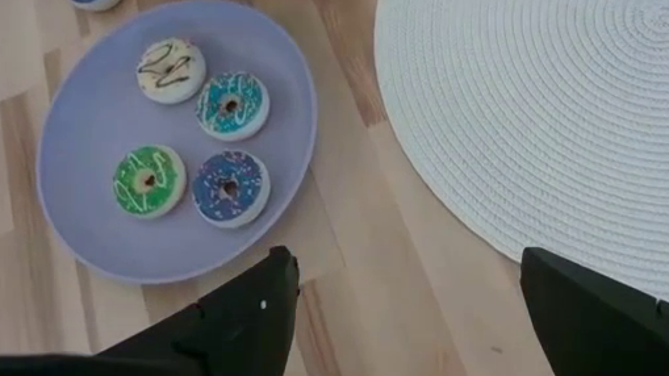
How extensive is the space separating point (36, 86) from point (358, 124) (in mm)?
265

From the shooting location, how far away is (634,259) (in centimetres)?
22.3

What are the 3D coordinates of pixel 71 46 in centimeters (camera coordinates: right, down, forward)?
(-21.0, -11.3, 36.1)

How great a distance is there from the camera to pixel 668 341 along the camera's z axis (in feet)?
0.189

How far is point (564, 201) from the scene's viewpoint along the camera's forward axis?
239mm

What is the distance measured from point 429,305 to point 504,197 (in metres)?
0.078

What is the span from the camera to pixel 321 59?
0.996 ft

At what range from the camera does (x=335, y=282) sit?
0.855 feet

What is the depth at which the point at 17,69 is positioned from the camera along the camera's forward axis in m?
0.368

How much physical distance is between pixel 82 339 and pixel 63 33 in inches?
9.58

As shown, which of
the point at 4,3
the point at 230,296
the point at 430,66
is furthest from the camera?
the point at 4,3

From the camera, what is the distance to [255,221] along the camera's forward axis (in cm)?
27.1

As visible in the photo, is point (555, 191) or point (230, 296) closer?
point (230, 296)

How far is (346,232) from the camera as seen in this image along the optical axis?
0.267 m

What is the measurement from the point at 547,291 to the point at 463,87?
20.6 centimetres

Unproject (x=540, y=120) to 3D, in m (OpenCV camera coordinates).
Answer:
(0.128, -0.042, 0.255)

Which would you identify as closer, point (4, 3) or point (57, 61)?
point (57, 61)

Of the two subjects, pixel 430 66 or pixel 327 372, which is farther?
pixel 430 66

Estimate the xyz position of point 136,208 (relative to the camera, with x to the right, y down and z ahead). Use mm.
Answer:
(-125, 13, 283)

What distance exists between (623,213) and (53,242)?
0.371 meters

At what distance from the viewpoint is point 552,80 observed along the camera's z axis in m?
0.259

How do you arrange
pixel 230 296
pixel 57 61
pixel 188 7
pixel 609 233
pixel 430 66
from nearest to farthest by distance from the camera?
pixel 230 296, pixel 609 233, pixel 430 66, pixel 188 7, pixel 57 61

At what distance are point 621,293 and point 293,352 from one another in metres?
0.212
